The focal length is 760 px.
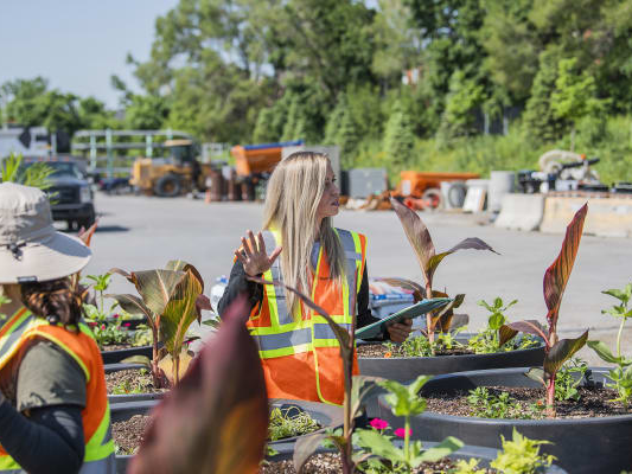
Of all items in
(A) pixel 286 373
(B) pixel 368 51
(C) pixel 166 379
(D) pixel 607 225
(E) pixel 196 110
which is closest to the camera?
(A) pixel 286 373

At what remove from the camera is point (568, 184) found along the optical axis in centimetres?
1747

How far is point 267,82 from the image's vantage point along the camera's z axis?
5438cm

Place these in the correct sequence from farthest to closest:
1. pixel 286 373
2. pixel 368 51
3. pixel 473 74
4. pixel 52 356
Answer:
pixel 368 51 > pixel 473 74 > pixel 286 373 > pixel 52 356

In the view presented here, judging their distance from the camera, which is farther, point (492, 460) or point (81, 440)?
point (492, 460)

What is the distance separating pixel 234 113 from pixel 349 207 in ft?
105

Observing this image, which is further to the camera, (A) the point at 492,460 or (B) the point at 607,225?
(B) the point at 607,225

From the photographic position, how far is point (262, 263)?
105 inches

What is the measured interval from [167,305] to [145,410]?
0.43 m

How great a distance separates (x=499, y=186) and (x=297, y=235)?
18320 mm

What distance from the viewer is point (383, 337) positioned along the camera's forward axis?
3.12m

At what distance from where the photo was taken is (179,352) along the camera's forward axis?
3.31 m

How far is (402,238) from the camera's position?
48.4 ft

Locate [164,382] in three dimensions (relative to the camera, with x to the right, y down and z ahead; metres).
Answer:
(-0.71, 0.68, 3.57)

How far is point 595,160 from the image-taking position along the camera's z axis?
59.5 ft

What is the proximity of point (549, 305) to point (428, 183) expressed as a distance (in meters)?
20.5

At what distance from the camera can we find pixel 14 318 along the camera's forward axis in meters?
1.67

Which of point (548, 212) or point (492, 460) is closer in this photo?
point (492, 460)

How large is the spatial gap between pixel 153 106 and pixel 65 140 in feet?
172

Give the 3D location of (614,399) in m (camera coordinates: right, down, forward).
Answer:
(1.17, 0.64, 3.01)

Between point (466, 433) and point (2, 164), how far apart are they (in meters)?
3.72

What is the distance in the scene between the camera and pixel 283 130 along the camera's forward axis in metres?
48.8

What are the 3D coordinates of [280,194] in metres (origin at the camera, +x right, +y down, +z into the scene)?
(-0.14, -0.16, 2.92)
